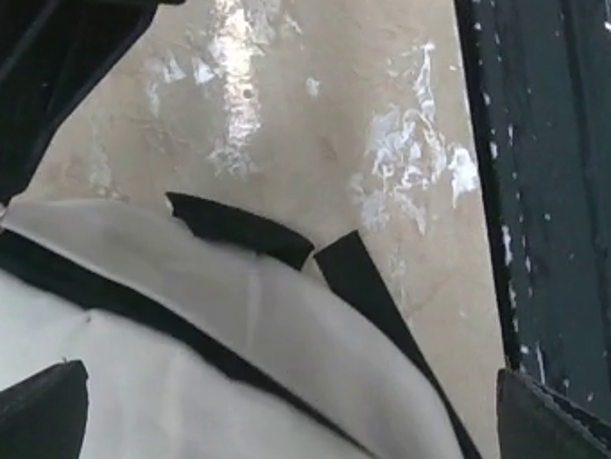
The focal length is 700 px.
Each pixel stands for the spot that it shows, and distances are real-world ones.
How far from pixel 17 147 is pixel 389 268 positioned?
0.190 meters

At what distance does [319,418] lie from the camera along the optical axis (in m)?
0.203

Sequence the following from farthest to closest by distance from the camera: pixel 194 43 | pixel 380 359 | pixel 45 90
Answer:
pixel 194 43
pixel 380 359
pixel 45 90

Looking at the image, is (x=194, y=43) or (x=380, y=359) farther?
(x=194, y=43)

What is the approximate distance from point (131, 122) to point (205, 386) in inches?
7.58

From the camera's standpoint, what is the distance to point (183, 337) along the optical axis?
0.195m

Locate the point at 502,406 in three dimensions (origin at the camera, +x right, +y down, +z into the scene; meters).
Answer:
(0.040, 0.036, 0.139)

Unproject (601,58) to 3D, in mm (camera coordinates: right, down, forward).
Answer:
(133, -77, 312)

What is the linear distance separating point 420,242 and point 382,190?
0.030m

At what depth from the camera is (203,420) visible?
0.188 m

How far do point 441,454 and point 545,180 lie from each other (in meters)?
0.131

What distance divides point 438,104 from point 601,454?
0.251 m

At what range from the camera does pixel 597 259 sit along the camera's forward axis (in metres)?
0.310

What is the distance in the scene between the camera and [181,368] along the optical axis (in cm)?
19.0

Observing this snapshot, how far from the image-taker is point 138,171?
34.6 cm

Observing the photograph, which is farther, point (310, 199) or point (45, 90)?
point (310, 199)

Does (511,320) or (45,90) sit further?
(511,320)

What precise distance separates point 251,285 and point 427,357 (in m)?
0.091

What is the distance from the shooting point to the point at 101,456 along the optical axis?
180mm

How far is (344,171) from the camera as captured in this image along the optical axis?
332mm

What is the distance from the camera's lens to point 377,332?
310 millimetres

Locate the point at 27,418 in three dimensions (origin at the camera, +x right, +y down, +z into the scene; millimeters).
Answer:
(-46, 31, 115)

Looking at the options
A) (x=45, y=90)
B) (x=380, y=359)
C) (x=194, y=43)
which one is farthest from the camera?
(x=194, y=43)
